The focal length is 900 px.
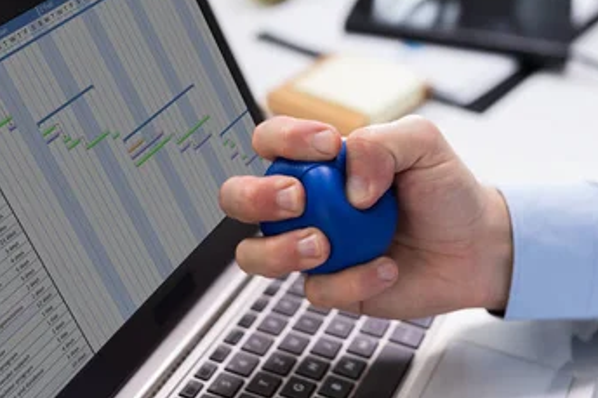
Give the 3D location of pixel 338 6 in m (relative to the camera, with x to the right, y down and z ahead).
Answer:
(0.04, -0.21, 0.97)

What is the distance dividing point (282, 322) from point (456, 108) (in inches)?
13.5

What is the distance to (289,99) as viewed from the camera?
763 mm

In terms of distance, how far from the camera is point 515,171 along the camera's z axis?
731 mm

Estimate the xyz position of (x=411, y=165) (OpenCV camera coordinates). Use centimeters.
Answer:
(6, -2, 52)

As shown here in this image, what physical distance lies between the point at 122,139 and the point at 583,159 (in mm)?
411

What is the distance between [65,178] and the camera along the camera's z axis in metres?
0.48

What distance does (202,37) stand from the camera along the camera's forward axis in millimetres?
574

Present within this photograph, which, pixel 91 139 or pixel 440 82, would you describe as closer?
pixel 91 139

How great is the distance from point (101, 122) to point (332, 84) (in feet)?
1.03

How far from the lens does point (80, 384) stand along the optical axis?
0.47 meters

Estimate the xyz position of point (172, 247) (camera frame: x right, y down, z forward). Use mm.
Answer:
(-75, 29, 536)

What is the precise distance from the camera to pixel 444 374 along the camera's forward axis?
0.52 meters

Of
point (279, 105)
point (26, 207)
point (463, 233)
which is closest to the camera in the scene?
point (26, 207)

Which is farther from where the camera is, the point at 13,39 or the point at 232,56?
the point at 232,56

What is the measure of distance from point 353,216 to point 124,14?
182mm

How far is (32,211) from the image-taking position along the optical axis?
18.1 inches

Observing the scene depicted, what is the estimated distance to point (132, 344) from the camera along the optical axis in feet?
1.66

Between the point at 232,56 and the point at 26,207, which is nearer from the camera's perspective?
the point at 26,207

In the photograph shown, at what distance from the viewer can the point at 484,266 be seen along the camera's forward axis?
1.85ft

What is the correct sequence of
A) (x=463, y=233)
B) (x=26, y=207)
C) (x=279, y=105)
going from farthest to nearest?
(x=279, y=105)
(x=463, y=233)
(x=26, y=207)

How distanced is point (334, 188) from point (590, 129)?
1.34 feet

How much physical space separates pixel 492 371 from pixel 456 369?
0.02m
